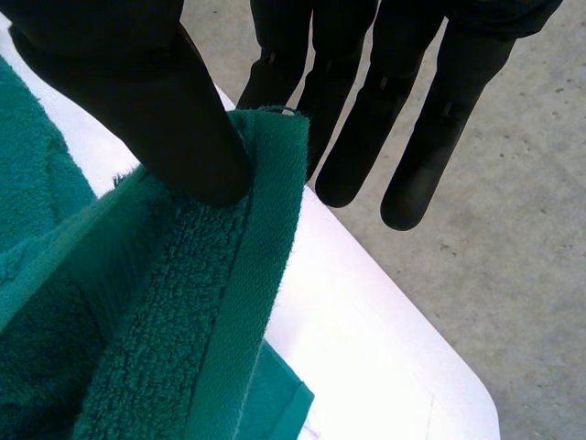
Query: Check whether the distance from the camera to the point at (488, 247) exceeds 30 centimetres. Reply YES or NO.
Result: YES
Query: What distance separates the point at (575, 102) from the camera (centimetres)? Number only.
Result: 48.7
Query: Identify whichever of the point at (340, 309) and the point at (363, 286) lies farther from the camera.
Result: point at (363, 286)
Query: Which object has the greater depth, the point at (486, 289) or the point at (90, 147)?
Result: point at (486, 289)
